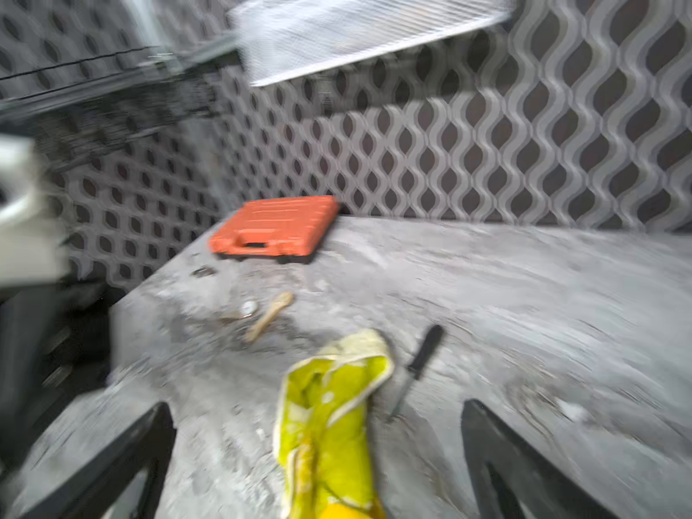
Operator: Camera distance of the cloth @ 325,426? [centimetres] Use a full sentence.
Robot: Along the camera's viewing axis, the cloth @ 325,426 is 30.1 cm out.
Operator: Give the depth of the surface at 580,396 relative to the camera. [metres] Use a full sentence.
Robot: The camera sees the surface at 580,396 at a depth of 0.325 m.
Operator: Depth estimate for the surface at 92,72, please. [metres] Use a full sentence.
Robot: The depth of the surface at 92,72 is 0.585 m.
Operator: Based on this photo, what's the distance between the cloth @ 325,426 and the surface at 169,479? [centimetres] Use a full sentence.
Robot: As the crow flies, the cloth @ 325,426 to the surface at 169,479 is 20.2 cm.
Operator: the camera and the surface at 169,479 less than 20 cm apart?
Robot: no
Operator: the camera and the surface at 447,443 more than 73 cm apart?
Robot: no
